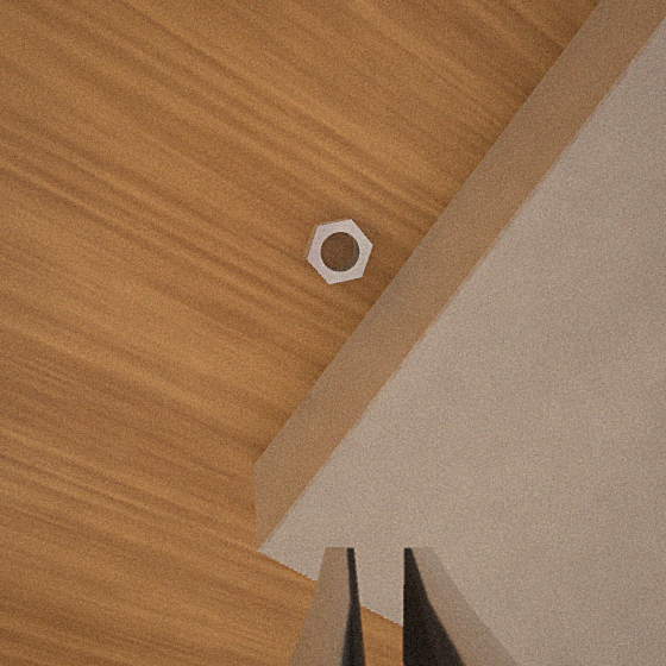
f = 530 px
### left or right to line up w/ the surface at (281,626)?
left

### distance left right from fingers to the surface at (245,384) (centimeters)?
4.0 centimeters left

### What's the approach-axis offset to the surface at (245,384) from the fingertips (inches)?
3.4 inches

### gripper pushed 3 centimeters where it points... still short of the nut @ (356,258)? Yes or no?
yes

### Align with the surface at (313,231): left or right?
left

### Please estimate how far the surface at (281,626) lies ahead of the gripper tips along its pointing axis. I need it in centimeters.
10.7 centimeters

